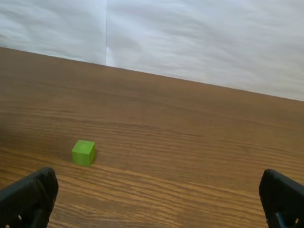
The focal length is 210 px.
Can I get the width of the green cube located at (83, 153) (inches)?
1.4 in
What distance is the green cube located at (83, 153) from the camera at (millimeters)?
303 mm
